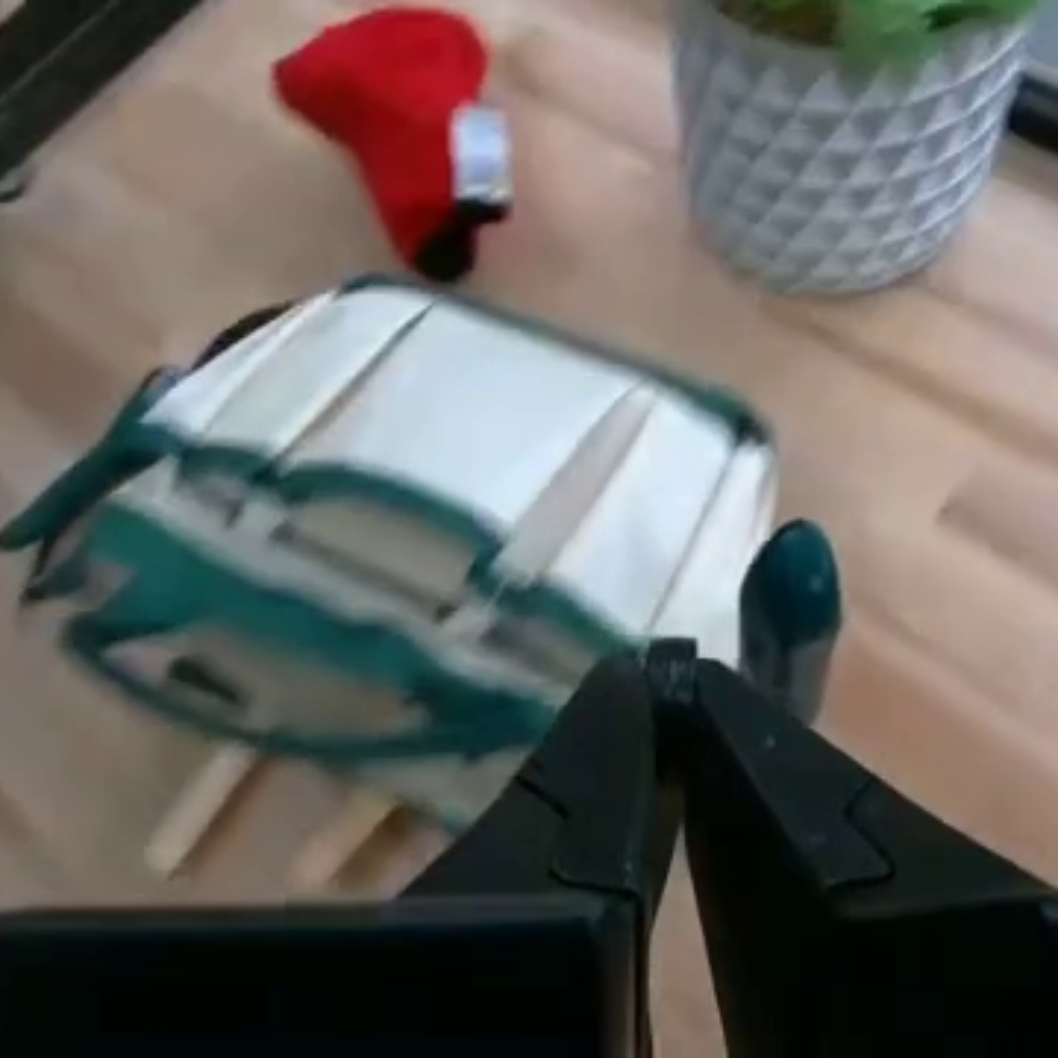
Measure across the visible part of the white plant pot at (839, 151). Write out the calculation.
Physical size ≈ 11.7 cm
Edge pixels: (682, 142), (987, 162)
Size in pixels = √((987 - 682)² + (162 - 142)²) = 306 px
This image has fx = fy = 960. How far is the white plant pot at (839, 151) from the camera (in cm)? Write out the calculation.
Distance from the camera = focal length × physical size / size in pixels = 960 × 11.7 / 306 = 36.7 cm
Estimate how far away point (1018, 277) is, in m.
0.409
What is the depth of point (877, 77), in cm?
30.7
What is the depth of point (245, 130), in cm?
51.9
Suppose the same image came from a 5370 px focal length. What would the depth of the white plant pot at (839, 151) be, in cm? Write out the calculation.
Distance from the camera = focal length × physical size / size in pixels = 5370 × 11.7 / 306 = 205.3 cm
